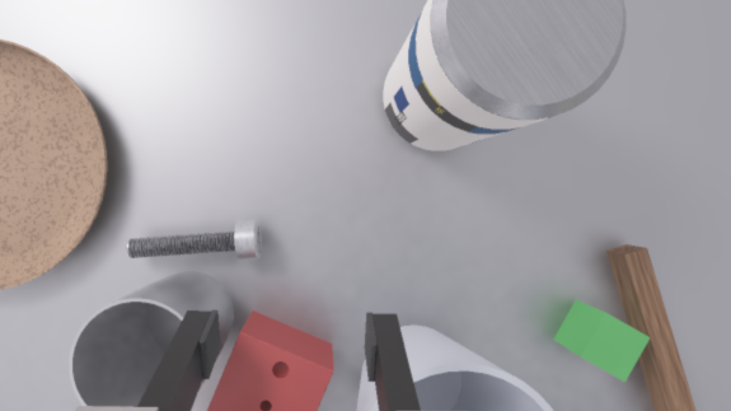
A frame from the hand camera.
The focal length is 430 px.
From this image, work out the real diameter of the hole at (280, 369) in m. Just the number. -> 0.009
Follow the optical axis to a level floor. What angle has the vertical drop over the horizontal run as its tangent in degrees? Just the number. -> 84
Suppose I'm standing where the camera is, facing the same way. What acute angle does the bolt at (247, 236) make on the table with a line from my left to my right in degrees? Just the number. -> 4
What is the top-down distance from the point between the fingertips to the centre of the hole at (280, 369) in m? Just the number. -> 0.050
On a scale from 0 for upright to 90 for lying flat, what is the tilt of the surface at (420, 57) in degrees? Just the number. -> 0
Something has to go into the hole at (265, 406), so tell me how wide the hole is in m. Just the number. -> 0.006
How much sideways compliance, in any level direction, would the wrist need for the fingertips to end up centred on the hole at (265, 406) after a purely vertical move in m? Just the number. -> 0.070
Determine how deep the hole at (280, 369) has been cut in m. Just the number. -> 0.006
